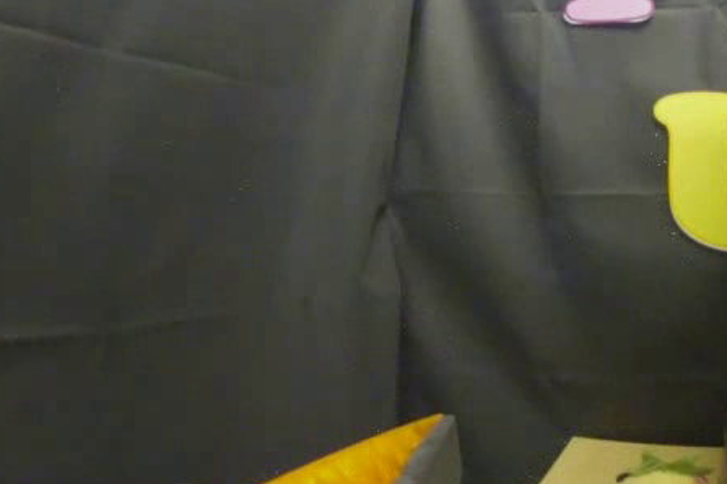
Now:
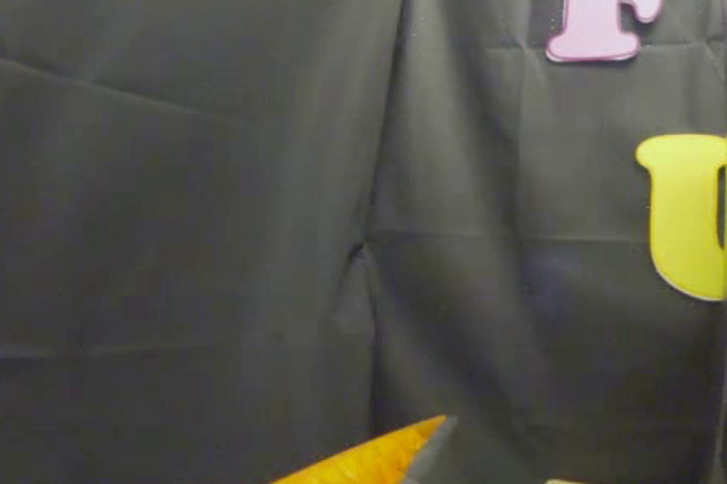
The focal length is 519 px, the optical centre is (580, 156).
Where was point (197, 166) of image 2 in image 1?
[228, 131]
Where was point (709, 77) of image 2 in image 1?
[721, 38]
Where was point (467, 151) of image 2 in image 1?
[489, 113]
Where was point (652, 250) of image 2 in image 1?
[672, 203]
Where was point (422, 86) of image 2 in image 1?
[441, 51]
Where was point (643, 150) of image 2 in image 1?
[660, 107]
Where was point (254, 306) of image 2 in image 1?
[285, 268]
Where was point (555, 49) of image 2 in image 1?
[572, 12]
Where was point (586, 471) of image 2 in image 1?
[610, 427]
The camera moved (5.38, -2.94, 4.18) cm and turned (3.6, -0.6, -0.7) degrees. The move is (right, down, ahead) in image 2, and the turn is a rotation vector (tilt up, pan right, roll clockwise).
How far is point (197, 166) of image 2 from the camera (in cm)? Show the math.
In image 1: (228, 131)
Lens distortion: too large to triangulate
Estimated depth ≈ 70.6 cm
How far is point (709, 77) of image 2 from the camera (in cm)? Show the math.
In image 1: (721, 38)
Lens distortion: too large to triangulate
Estimated depth ≈ 105.8 cm
